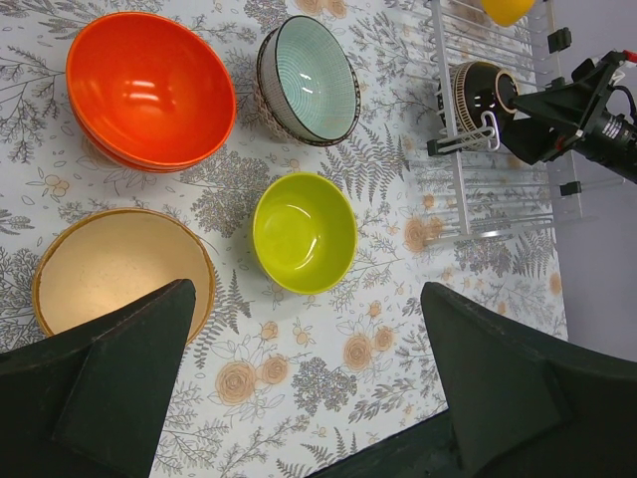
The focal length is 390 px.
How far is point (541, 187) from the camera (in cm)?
69.6
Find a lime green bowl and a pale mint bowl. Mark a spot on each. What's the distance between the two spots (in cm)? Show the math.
Lime green bowl: pixel (304, 231), depth ~ 40.9 cm
Pale mint bowl: pixel (309, 80), depth ~ 38.3 cm
Offset in the image plane ~ 14.8 cm
Depth offset = 40.9 - 38.3 = 2.6 cm
Distance = sqrt(offset in the image plane**2 + depth offset**2) = sqrt(14.8**2 + 2.6**2) = 15.0 cm
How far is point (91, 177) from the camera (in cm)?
31.4
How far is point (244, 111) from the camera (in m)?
0.39
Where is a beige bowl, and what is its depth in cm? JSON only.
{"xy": [119, 269], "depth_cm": 31.0}
